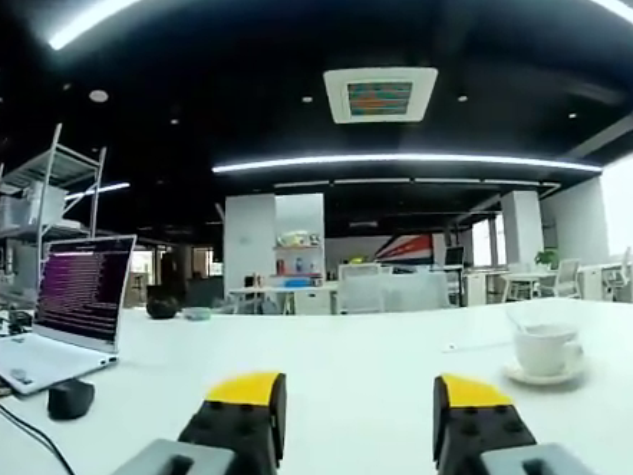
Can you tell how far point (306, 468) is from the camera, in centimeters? 21.2 centimeters
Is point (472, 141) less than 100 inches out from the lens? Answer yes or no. no
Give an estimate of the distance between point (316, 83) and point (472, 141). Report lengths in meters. 2.344 meters
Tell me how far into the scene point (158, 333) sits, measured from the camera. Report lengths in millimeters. 784 millimeters
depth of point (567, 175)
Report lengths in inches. 168.5 inches
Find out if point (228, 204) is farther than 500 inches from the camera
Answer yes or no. no
